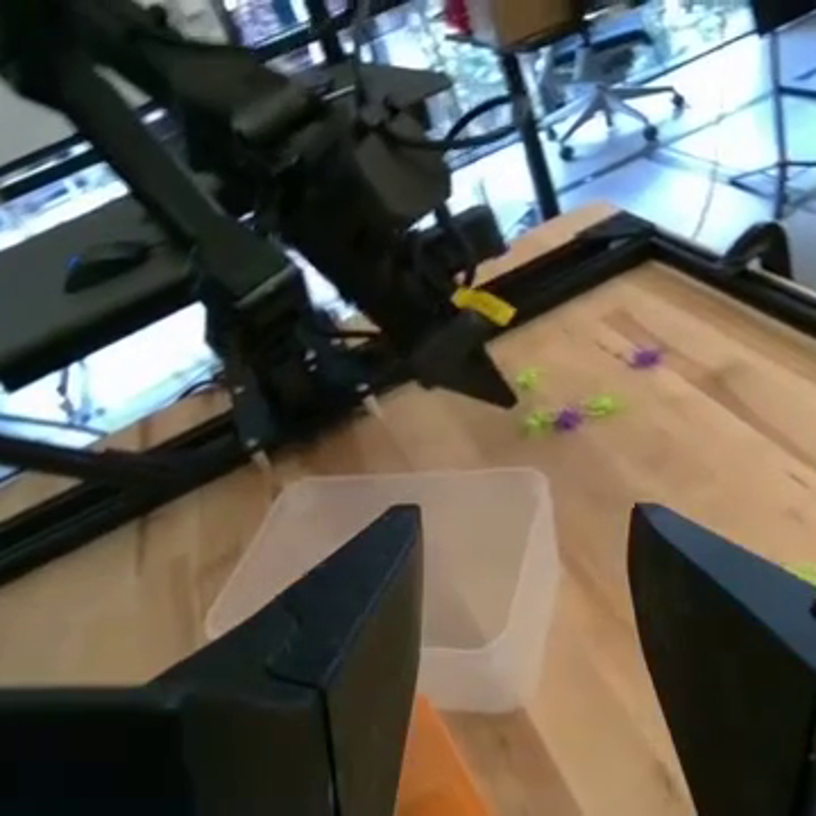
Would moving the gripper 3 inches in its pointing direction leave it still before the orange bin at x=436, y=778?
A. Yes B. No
A
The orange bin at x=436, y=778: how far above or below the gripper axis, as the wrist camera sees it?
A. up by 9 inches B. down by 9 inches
B
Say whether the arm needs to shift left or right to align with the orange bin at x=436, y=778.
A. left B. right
A
